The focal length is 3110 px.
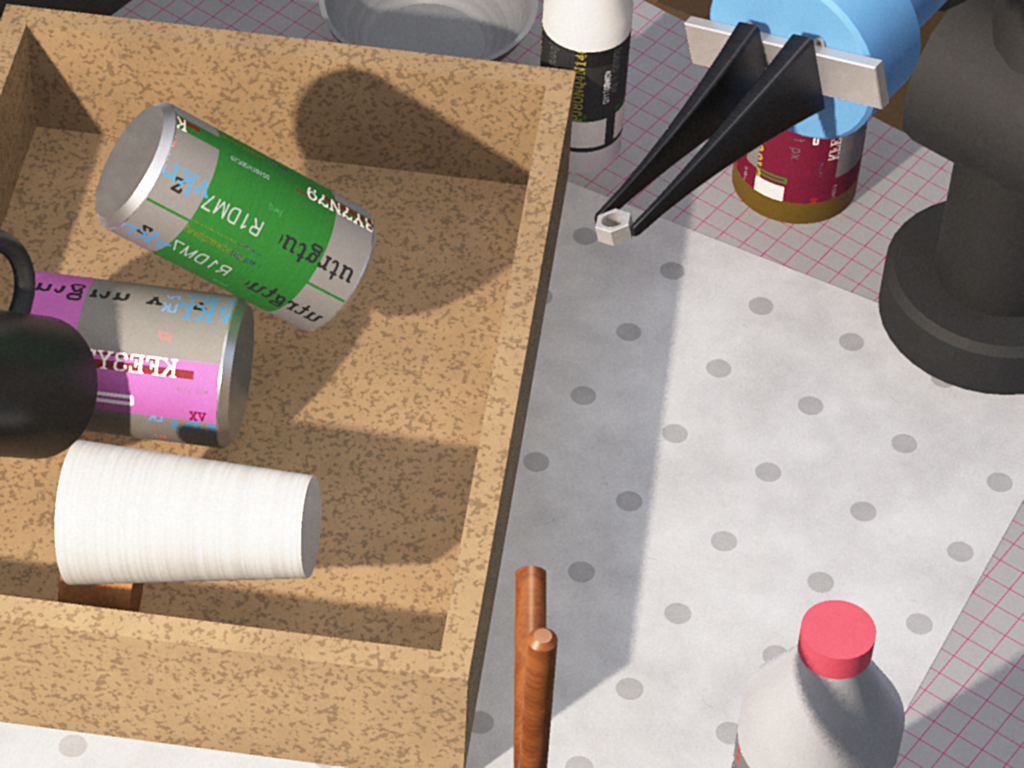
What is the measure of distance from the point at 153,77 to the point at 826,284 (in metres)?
0.37

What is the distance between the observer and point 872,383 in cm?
156.7

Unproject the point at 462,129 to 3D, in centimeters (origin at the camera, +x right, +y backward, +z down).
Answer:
(-2.6, -162.8, -13.3)

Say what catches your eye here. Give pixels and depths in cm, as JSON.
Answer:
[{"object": "bowl", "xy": [433, 25], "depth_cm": 173.6}]

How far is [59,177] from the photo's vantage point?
1641 mm

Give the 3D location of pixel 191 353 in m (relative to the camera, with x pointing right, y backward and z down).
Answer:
(-0.151, -1.465, -0.014)

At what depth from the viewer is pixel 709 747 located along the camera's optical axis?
1.41 meters

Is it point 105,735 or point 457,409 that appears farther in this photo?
point 457,409

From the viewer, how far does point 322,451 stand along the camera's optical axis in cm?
151.7

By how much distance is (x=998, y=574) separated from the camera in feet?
4.88

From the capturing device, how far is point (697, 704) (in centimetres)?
142.5

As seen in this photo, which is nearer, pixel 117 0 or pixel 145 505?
pixel 145 505

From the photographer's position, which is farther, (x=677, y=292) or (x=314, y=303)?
(x=677, y=292)

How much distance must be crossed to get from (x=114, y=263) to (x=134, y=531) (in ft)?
0.87

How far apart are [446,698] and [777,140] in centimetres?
40.4

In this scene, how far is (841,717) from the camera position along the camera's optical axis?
124.1cm

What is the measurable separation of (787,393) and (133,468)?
0.36m

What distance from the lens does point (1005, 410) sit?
61.35 inches
